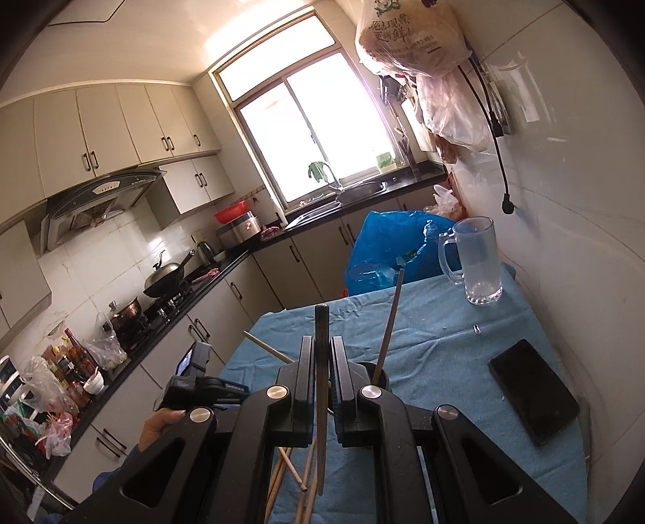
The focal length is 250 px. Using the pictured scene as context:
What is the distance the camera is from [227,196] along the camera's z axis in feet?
7.135

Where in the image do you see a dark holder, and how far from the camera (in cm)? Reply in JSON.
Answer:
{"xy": [383, 378], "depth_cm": 25.7}

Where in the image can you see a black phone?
(533, 388)

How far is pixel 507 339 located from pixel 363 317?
1.036 ft

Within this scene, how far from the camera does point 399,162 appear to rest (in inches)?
68.08

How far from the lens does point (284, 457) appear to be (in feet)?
0.967

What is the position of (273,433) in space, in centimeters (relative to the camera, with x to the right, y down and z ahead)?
(-1.4, 4.8, 6.6)

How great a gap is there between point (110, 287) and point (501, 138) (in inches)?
77.68

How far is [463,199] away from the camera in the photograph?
101.5 cm

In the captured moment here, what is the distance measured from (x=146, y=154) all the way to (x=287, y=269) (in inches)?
52.41

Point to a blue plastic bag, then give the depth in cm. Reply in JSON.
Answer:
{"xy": [387, 249], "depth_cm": 82.1}

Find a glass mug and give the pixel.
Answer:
(479, 262)

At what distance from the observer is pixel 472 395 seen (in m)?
0.262

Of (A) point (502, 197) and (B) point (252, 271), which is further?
(B) point (252, 271)

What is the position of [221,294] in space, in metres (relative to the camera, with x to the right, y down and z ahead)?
(-0.586, 0.091, 1.431)

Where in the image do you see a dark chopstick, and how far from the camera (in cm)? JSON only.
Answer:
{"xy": [321, 378], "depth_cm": 10.7}

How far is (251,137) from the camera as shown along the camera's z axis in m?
1.964

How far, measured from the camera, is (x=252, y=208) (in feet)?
7.148

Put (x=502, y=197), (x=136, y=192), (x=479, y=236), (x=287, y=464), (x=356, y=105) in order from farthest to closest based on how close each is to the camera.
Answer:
(x=356, y=105) → (x=136, y=192) → (x=502, y=197) → (x=479, y=236) → (x=287, y=464)

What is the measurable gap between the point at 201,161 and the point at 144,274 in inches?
42.47

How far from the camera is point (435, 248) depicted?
0.600 m

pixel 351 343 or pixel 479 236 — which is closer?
pixel 479 236
